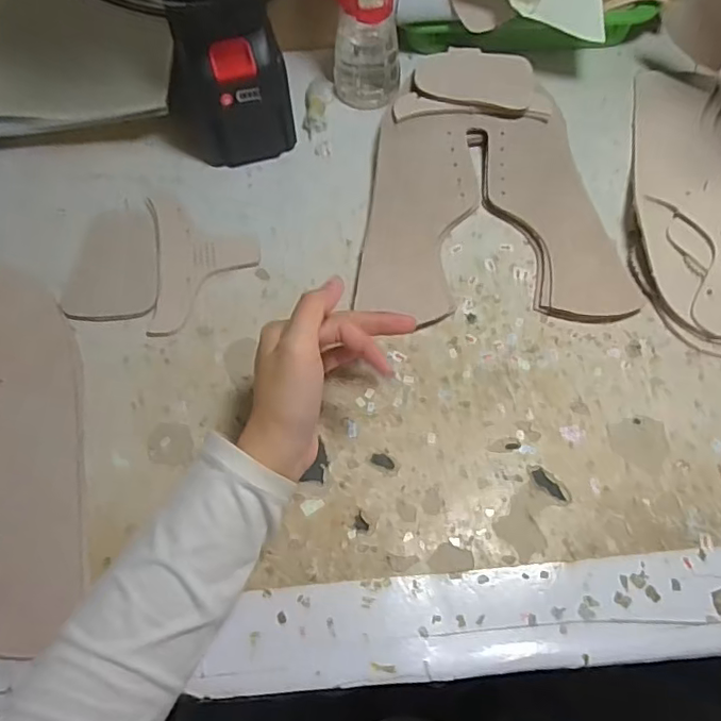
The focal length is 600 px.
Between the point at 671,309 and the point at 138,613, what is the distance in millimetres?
409

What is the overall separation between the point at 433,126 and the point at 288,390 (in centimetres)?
30.6

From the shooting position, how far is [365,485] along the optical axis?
15.78 inches

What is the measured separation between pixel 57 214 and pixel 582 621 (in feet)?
1.626

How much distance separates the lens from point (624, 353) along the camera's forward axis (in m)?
0.439

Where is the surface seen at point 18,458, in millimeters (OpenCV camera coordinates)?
(-229, 68, 416)

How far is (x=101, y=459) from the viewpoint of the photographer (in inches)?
16.36

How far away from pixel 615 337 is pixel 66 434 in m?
0.403

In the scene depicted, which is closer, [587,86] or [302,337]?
[302,337]

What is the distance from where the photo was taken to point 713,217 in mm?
440

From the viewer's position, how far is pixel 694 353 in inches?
17.18

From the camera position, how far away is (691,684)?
2.957 ft

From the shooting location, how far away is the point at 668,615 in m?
0.353

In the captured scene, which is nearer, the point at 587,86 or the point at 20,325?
the point at 20,325

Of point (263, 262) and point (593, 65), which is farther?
point (593, 65)

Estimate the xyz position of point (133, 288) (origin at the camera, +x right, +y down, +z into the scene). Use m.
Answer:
(-0.171, -0.053, 0.474)

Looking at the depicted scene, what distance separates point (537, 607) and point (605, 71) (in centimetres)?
49.7

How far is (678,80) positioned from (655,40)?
0.063 meters

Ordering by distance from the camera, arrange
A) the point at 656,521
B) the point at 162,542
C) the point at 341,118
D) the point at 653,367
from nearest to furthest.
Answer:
the point at 162,542 → the point at 656,521 → the point at 653,367 → the point at 341,118

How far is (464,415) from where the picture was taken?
0.422 meters

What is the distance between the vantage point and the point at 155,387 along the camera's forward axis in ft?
1.447

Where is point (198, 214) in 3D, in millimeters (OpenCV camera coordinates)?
(-130, -118, 507)

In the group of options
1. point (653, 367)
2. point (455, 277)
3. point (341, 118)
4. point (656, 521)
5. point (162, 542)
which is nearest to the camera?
point (162, 542)
